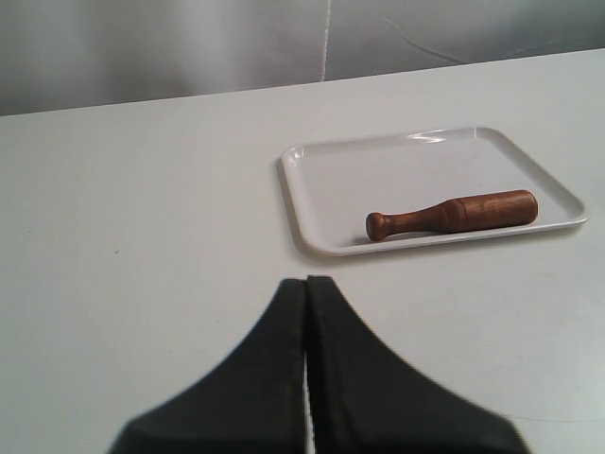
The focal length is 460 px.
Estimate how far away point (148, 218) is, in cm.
46.2
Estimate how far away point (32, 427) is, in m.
0.328
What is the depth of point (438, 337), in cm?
32.5
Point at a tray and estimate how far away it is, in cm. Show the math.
Location: (322, 180)
Endpoints: (292, 203), (550, 174)
Size in the image = √((550 - 292)² + (203 - 174)²) = 260 px
Physical size ≈ 25.1 cm
Depth = focal length · physical size / size in the image = 460 · 25.1 / 260 = 44.4 cm
